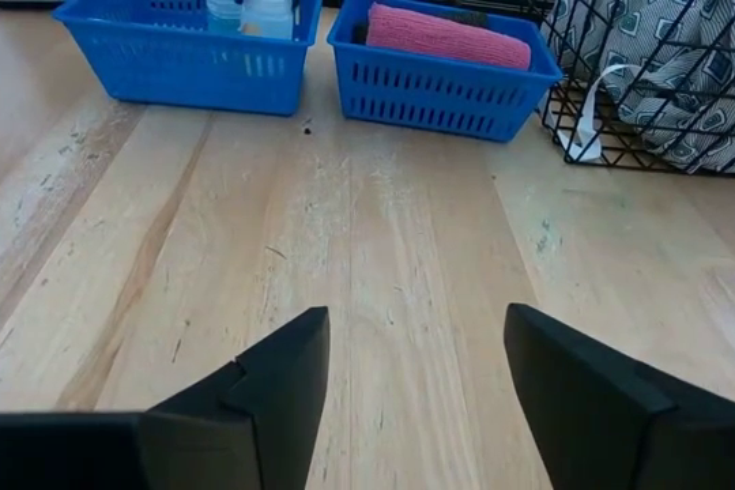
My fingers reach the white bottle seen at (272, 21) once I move 7.8 cm left, 9.3 cm up and 22.3 cm forward.
